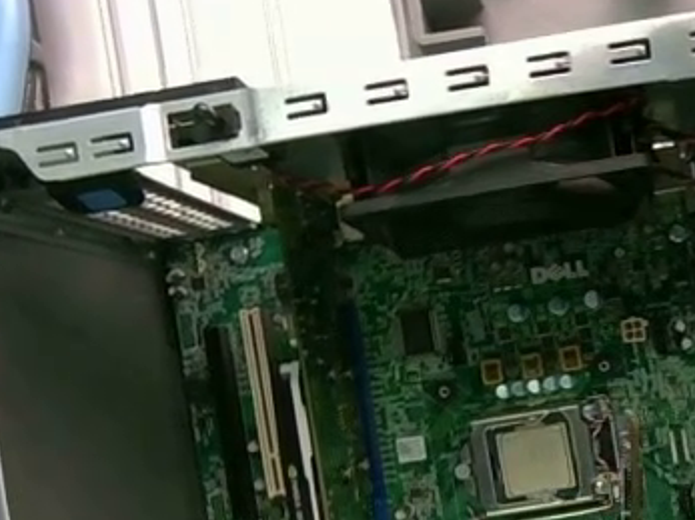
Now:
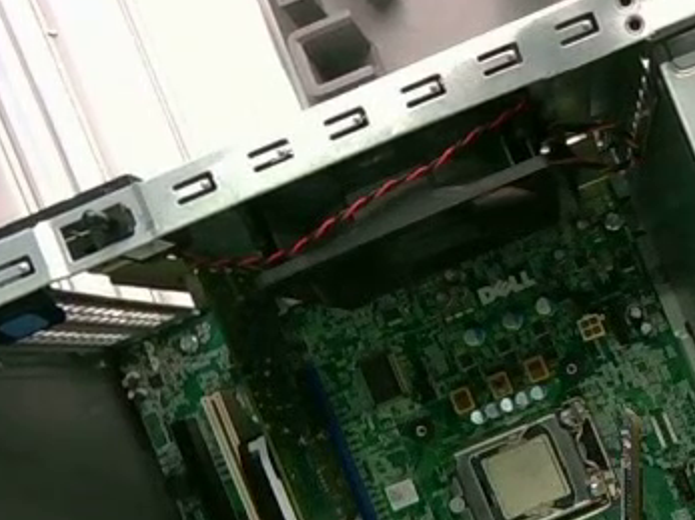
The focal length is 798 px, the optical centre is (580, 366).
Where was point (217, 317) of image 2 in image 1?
[279, 235]
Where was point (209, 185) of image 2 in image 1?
[320, 106]
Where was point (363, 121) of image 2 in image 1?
[484, 79]
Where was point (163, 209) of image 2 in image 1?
[271, 119]
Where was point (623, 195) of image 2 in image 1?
[693, 210]
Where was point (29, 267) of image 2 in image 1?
[128, 144]
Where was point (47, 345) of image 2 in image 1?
[108, 224]
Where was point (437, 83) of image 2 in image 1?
[564, 60]
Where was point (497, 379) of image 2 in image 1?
[530, 359]
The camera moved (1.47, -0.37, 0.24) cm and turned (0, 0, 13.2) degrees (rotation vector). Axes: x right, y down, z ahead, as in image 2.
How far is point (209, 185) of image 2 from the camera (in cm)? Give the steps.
Same point in image 1: (320, 106)
Lens distortion: small
Without the rotation = (320, 106) rotated by (0, 0, -13.2) degrees = (267, 172)
Disparity in x = 267 - 209 = 58 px
Pixels from centre = 267 - 580 = -313 px
Depth = (focal length · move right - pixels from centre · move ahead) / disparity = (798 · 1.47 - (-313) · 0.24) / 58 = (1173.06 - (-75.12)) / 58 = 1248.18 / 58 = 21.5 cm
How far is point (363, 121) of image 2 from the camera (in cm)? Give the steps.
Same point in image 1: (484, 79)
Lens distortion: small
Without the rotation = (484, 79) rotated by (0, 0, -13.2) degrees = (421, 109)
Disparity in x = 421 - 363 = 58 px
Pixels from centre = 421 - 580 = -159 px
Depth = (focal length · move right - pixels from centre · move ahead) / disparity = (798 · 1.47 - (-159) · 0.24) / 58 = (1173.06 - (-38.16)) / 58 = 1211.22 / 58 = 20.9 cm
